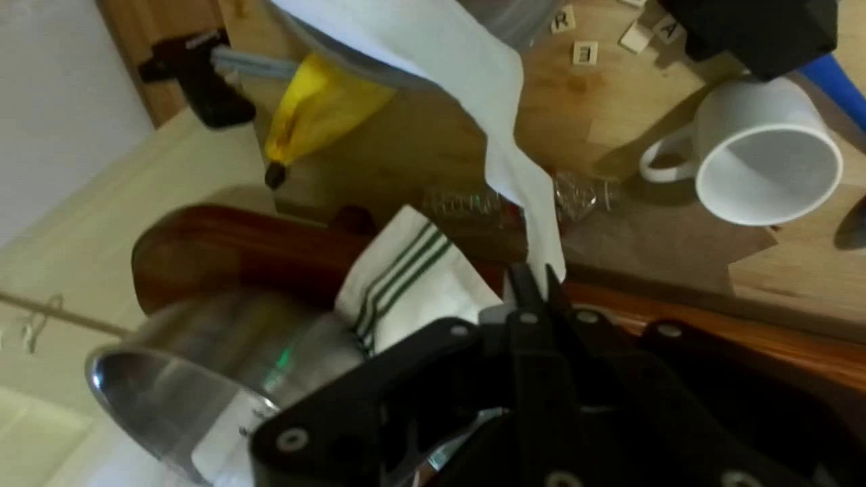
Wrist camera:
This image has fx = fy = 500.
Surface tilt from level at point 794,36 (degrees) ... 17 degrees
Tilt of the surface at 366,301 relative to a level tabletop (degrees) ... 51 degrees
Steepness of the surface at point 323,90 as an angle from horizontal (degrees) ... 20 degrees
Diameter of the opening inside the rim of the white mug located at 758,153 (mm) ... 74 millimetres
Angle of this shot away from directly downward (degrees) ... 46 degrees
